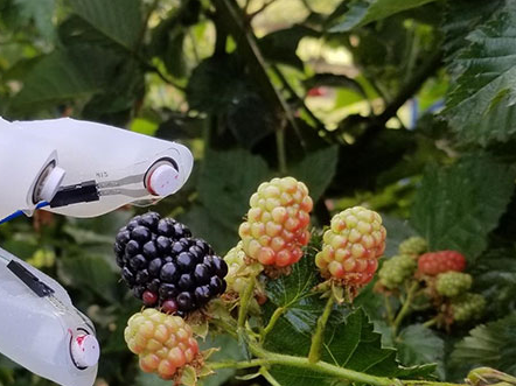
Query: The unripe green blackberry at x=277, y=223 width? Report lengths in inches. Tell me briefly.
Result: I'd estimate 0.6 in.
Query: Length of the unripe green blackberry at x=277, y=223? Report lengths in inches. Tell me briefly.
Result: 0.8 in.
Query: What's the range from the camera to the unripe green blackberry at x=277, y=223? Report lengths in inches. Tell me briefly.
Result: It's 10.1 in away.
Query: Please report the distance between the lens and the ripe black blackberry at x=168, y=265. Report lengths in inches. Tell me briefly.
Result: 10.5 in from the camera.
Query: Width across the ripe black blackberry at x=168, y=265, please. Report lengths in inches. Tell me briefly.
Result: Roughly 0.8 in.
